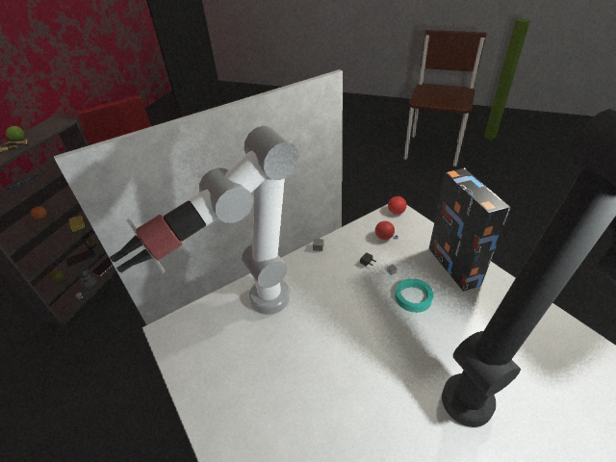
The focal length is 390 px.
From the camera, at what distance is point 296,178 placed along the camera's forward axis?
1.597m

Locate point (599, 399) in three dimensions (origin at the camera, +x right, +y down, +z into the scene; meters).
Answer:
(0.649, 0.376, 0.869)

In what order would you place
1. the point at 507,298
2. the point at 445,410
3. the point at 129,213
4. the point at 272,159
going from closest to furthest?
the point at 507,298 < the point at 272,159 < the point at 445,410 < the point at 129,213

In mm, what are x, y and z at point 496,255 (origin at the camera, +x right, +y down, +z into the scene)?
(1108, 144, 2296)

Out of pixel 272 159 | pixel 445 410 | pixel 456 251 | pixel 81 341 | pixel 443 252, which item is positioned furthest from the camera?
pixel 81 341

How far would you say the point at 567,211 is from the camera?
1.791 feet

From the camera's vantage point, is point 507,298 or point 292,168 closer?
point 507,298

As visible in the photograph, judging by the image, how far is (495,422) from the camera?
0.845 m

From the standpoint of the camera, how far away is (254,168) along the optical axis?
818 mm

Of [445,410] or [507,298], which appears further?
[445,410]

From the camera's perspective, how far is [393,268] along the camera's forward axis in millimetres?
1168

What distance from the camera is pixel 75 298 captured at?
7.224 feet

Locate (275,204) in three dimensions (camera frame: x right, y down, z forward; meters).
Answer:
(-0.074, -0.061, 0.895)

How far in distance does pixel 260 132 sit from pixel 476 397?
711 mm

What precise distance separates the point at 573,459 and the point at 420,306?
437mm

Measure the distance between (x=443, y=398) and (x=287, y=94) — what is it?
1049 millimetres

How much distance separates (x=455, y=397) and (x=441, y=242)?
0.461 m

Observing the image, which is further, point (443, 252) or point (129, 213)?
point (129, 213)

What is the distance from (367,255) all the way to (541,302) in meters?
0.620

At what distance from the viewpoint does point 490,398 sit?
0.848m

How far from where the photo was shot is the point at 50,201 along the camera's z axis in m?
2.015

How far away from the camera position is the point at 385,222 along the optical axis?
4.133 ft

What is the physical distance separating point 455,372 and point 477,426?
127 millimetres
